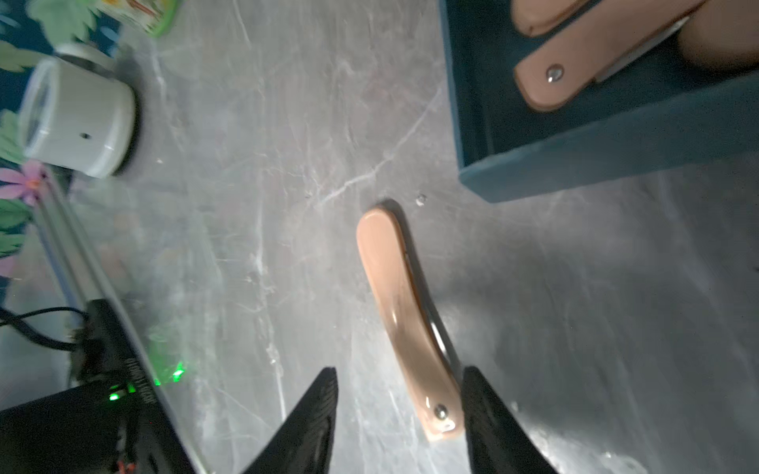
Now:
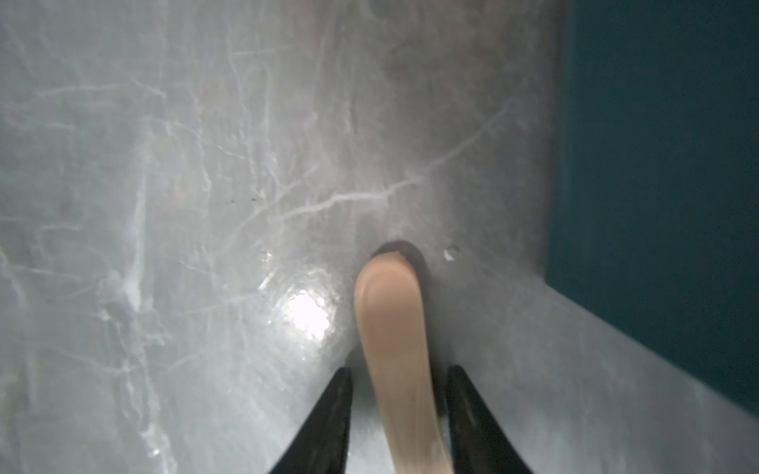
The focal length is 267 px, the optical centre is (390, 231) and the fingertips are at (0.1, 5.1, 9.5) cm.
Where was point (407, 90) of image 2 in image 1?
[377, 104]
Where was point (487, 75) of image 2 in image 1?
[423, 74]
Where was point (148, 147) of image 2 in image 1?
[261, 184]
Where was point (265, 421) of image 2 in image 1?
[324, 334]
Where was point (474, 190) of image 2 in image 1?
[429, 151]
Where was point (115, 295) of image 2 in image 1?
[252, 267]
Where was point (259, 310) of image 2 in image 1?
[315, 263]
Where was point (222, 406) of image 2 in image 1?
[302, 328]
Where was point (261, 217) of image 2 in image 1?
[311, 206]
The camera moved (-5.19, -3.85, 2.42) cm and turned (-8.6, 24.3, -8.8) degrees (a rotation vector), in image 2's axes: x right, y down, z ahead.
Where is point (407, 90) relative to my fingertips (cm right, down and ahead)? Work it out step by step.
Match in image 1: (377, 104)
Lens distortion: small
Without the rotation = (377, 104) rotated by (8.6, -24.3, 8.8) degrees = (275, 22)
Disparity in x = 275 - 407 = -132 px
Pixels from centre = 275 - 390 = -115 px
Depth = (focal length · move right - pixels from centre · move ahead) / disparity = (267 · (-5.19) - (-115) · 2.42) / (-132) = (-1385.73 - (-278.3)) / (-132) = -1107.43 / (-132) = 8.4 cm
Right of the camera ≈ 0.5 cm
Down from the camera ≈ -4.1 cm
Offset = (right, down, depth) - fingertips = (0.5, -4.1, 8.4) - (0.1, 5.1, 9.5) = (0.4, -9.2, -1.1) cm
Between the fingers? no
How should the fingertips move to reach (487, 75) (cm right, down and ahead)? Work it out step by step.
Match in image 1: (423, 74)
Lens distortion: small
Without the rotation = (423, 74) rotated by (8.6, -24.3, 8.8) degrees = (336, 9)
Disparity in x = 336 - 487 = -151 px
Pixels from centre = 336 - 390 = -54 px
Depth = (focal length · move right - pixels from centre · move ahead) / disparity = (267 · (-5.19) - (-54) · 2.42) / (-151) = (-1385.73 - (-130.68)) / (-151) = -1255.05 / (-151) = 8.3 cm
Right of the camera ≈ 3.0 cm
Down from the camera ≈ -4.5 cm
Offset = (right, down, depth) - fingertips = (3.0, -4.5, 8.3) - (0.1, 5.1, 9.5) = (2.9, -9.6, -1.2) cm
Between the fingers? no
